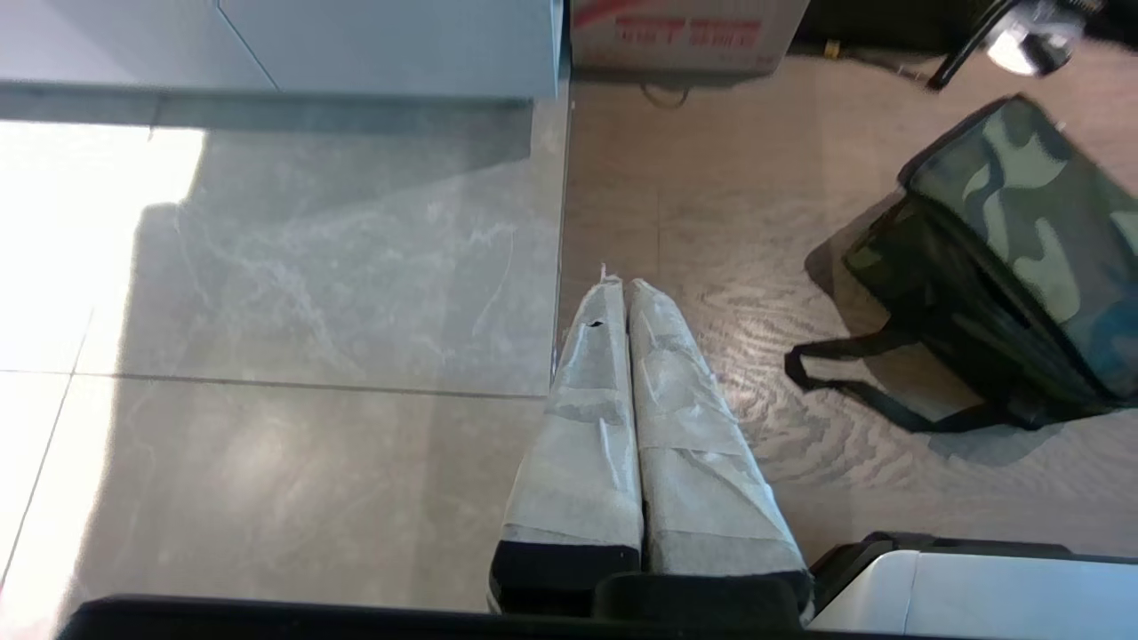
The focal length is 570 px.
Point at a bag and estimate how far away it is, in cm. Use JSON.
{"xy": [993, 263], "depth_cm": 56.9}
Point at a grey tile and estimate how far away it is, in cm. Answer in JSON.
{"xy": [345, 265], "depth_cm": 74.6}
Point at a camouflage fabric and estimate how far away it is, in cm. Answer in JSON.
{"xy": [1005, 174], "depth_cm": 59.1}
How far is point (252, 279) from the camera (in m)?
0.740
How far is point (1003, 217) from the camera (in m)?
0.576
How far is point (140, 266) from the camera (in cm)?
74.8
